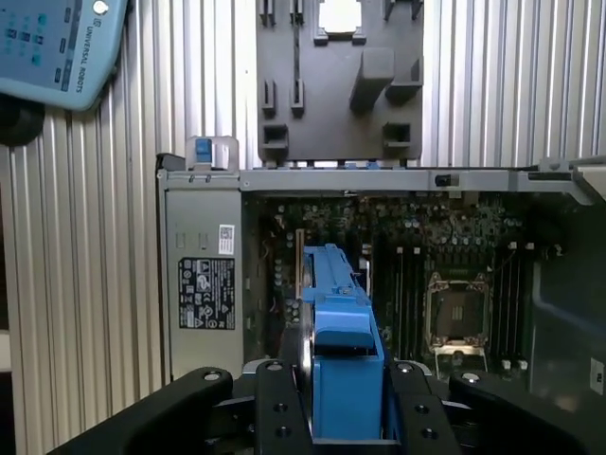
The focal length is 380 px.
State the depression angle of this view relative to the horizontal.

86°

